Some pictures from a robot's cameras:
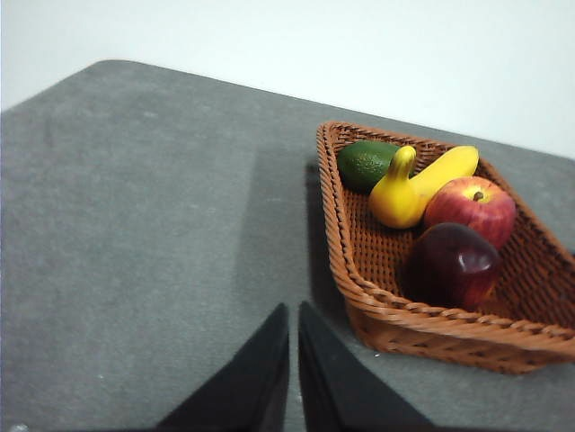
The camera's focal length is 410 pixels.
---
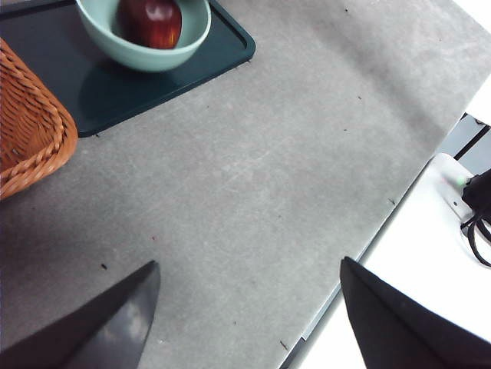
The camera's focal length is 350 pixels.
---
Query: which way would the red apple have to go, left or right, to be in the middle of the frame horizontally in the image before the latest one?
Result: left
